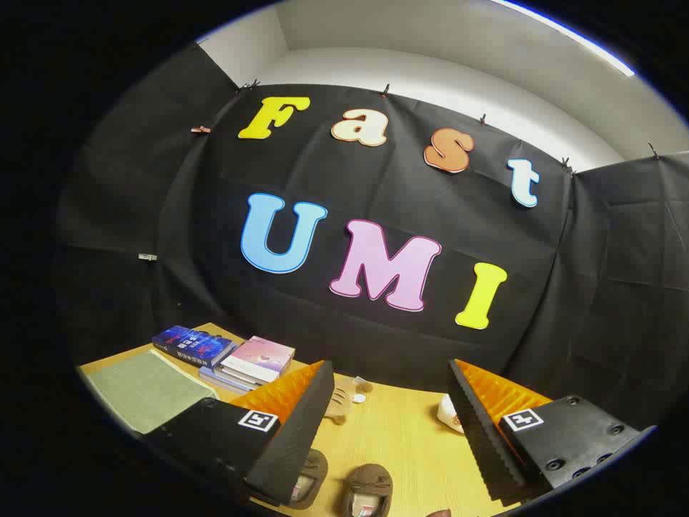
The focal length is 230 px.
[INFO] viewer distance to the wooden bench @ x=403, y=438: 42.4 centimetres
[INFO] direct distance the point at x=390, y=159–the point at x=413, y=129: 22.9 centimetres
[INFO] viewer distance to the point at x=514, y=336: 79.6 centimetres
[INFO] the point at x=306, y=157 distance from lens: 92.4 centimetres
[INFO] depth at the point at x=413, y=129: 89.0 centimetres
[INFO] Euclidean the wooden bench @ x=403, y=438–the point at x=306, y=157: 117.9 centimetres
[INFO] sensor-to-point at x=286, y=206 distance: 92.0 centimetres
